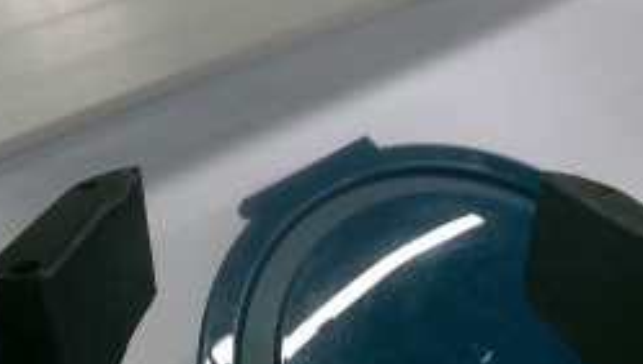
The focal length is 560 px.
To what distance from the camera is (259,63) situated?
30.4cm

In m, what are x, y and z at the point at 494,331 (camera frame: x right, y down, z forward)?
(0.049, 0.042, 0.156)

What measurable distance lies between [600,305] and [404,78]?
23.5 cm

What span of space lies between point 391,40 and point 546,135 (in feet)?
0.332

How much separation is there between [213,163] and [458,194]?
0.123 metres

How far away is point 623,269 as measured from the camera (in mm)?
85

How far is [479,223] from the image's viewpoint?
177 millimetres

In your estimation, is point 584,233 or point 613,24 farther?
point 613,24

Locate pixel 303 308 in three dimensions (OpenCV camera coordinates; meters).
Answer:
(-0.005, 0.035, 0.152)

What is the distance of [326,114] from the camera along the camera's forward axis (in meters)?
0.289

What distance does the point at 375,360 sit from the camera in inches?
5.75

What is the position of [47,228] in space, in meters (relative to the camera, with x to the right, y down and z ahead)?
(-0.041, 0.007, 0.082)

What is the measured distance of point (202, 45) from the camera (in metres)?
0.291

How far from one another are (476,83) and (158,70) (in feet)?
0.559

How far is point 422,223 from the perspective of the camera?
17.4cm

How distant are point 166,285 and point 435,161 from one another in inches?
4.51

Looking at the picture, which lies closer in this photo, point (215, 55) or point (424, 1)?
point (215, 55)

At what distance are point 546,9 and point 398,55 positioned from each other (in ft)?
0.383

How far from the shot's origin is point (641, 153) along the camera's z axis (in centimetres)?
30.2

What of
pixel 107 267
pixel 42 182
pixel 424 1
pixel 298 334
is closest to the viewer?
pixel 107 267

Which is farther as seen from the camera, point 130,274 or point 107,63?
point 107,63

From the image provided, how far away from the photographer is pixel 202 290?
22.1cm

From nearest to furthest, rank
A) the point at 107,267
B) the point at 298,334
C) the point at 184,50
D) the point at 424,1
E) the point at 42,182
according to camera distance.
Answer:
1. the point at 107,267
2. the point at 298,334
3. the point at 42,182
4. the point at 184,50
5. the point at 424,1
